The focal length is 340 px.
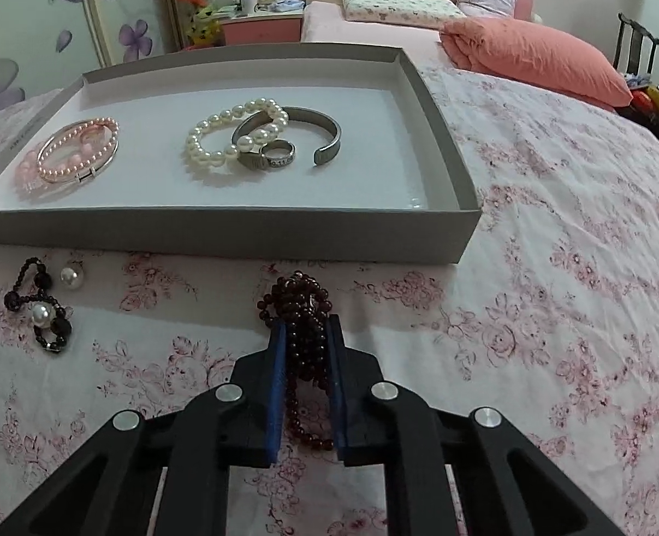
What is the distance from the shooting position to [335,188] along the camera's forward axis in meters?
0.18

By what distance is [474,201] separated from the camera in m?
0.13

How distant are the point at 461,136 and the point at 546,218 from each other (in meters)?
0.09

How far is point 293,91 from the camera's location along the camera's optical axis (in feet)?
0.80

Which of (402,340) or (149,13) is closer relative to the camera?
(402,340)

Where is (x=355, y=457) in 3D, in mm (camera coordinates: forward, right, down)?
(65, 6, 42)

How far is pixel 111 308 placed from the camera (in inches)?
5.15

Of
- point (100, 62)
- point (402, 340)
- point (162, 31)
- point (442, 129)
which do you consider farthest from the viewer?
point (162, 31)

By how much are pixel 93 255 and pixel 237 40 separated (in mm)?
1881

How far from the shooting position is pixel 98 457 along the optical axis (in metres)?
0.05

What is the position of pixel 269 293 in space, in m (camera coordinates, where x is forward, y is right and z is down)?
(0.138, -0.025, 0.010)

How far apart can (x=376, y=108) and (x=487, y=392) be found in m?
0.20

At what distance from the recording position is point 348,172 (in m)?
0.18

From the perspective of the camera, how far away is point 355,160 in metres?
0.19

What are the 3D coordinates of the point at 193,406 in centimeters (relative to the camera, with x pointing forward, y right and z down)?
(6.8, -3.1, 3.2)

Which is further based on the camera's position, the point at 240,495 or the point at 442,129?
the point at 442,129

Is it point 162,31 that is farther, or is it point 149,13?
point 162,31

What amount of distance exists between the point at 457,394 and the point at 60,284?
0.20 meters

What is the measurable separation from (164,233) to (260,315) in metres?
0.06

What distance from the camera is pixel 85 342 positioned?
4.71 inches

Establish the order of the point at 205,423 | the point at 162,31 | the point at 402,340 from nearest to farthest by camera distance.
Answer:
the point at 205,423, the point at 402,340, the point at 162,31

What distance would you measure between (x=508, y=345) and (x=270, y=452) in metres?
0.11

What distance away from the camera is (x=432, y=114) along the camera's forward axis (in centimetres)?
18.2
